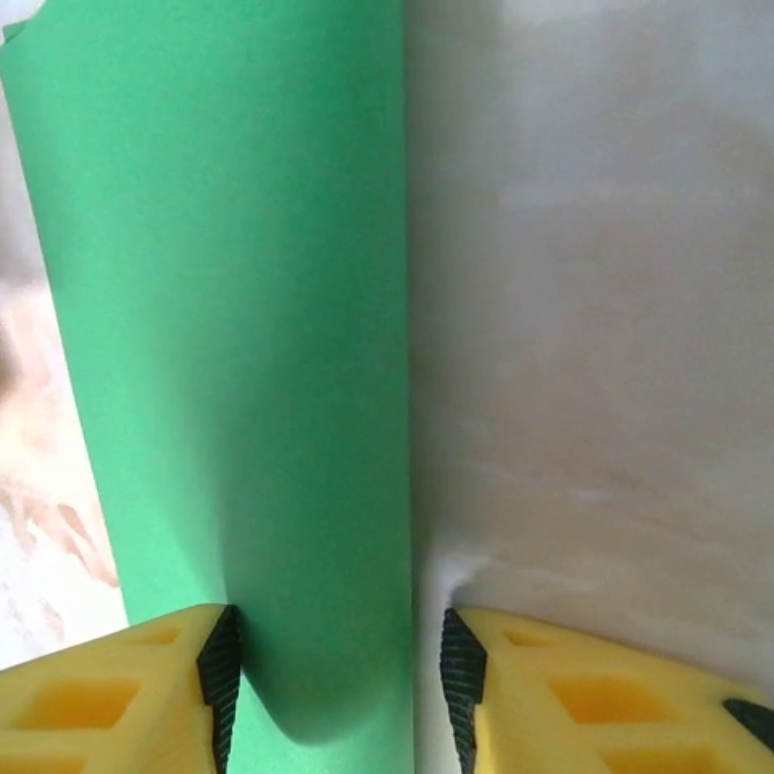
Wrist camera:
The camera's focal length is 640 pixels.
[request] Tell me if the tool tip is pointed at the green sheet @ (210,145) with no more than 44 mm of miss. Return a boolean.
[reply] False
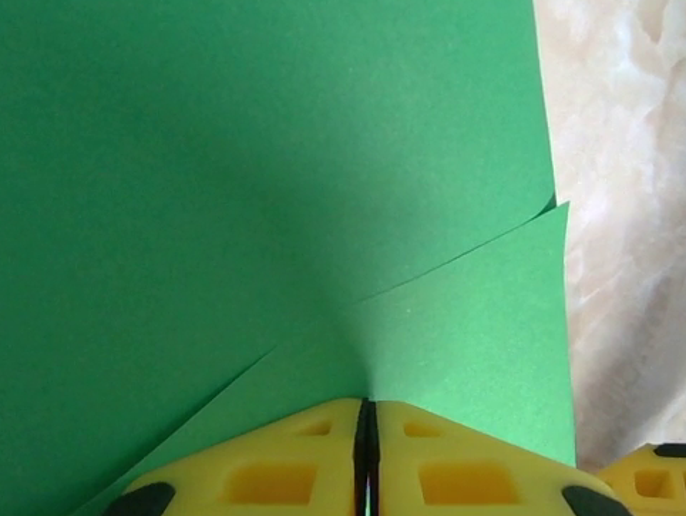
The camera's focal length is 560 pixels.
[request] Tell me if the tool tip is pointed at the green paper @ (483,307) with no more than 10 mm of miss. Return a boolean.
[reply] False
